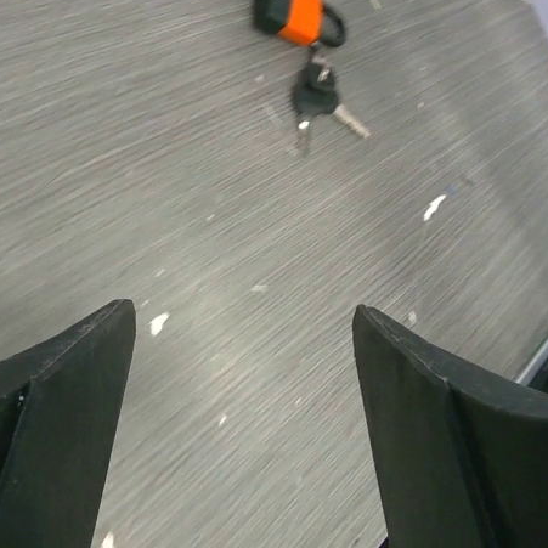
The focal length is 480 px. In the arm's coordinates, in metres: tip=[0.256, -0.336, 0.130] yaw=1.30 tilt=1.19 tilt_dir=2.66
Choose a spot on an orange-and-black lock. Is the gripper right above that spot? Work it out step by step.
Orange-and-black lock: at (291, 10)
Where the gripper would land: (140, 339)
Gap right in the picture ≈ 0.074 m
Gap up in the picture ≈ 0.209 m
Picture right, in the arm's axes = (cos(yaw), sin(yaw)) = (cos(1.30), sin(1.30)) = (0.267, 0.964)
Picture up, in the arm's axes = (-sin(yaw), cos(yaw)) = (-0.964, 0.267)
Move = gap right × picture right + gap up × picture up = 0.074 × (0.267, 0.964) + 0.209 × (-0.964, 0.267) = (-0.182, 0.127) m
Goal = tip + move = (0.256, -0.336) + (-0.182, 0.127) = (0.074, -0.209) m
Length of the move = √((-0.182)² + 0.127²) = 0.222 m
Lined up (within 0.02 m)? 0.222 ≥ 0.02, so no
